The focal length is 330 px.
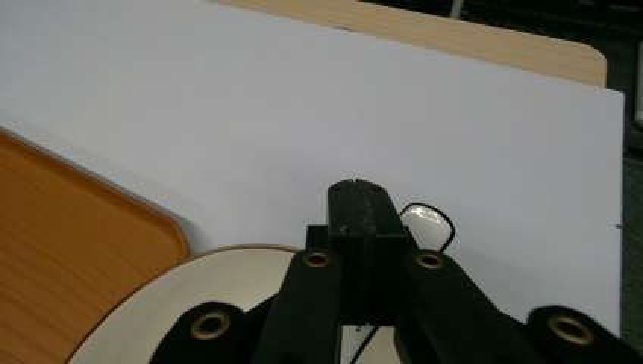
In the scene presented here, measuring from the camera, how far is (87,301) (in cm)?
18.1

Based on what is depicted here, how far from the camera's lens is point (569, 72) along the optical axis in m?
0.301

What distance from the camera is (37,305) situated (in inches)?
7.16

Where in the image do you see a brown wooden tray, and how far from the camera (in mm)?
[67,220], 213 mm

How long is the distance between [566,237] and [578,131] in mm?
91

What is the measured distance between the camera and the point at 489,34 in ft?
1.115

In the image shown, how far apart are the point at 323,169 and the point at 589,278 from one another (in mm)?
162

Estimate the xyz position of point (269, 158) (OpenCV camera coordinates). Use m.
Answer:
(-0.037, -0.017, 0.235)

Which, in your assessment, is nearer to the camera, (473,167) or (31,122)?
(473,167)

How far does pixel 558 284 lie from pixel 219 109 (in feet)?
0.838

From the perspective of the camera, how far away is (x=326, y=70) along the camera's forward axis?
0.288 m

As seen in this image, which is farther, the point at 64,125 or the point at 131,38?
the point at 131,38

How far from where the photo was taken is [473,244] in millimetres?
188

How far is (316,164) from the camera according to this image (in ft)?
0.750

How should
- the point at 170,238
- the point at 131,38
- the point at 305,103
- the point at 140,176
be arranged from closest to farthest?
the point at 170,238 → the point at 140,176 → the point at 305,103 → the point at 131,38

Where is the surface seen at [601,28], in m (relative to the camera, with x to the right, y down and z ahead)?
(1.276, -0.700, 1.492)

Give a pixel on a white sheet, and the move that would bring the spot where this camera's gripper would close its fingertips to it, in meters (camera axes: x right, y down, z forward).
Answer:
[304, 99], offset (-0.023, -0.074, 0.156)

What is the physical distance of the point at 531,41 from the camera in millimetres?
329

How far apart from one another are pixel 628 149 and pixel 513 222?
1.293 meters
